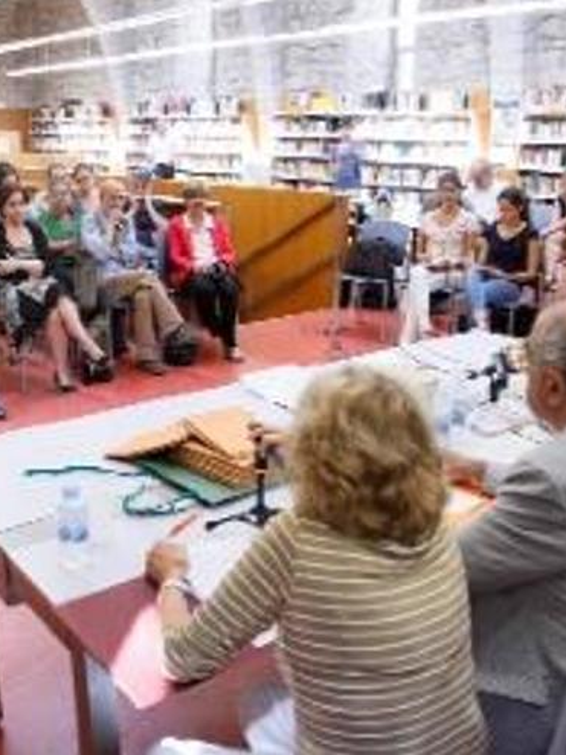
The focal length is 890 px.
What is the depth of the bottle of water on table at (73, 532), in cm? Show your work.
Edge pixels: (70, 484), (75, 570)
True size ≈ 17.1 cm
Apparent size = √((75 - 70)² + (570 - 484)²) = 86 px
Distance = focal length · true size / apparent size = 890 · 17.1 / 86 = 177.0 cm
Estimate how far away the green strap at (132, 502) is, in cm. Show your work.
Edge pixels: (23, 472), (194, 503)
True size ≈ 37.0 cm
Apparent size = √((194 - 23)² + (503 - 472)²) = 174 px
Distance = focal length · true size / apparent size = 890 · 37.0 / 174 = 189.3 cm
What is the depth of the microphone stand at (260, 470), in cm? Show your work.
Edge pixels: (262, 437), (208, 530)
True size ≈ 22.4 cm
Apparent size = √((262 - 208)² + (530 - 437)²) = 108 px
Distance = focal length · true size / apparent size = 890 · 22.4 / 108 = 184.6 cm
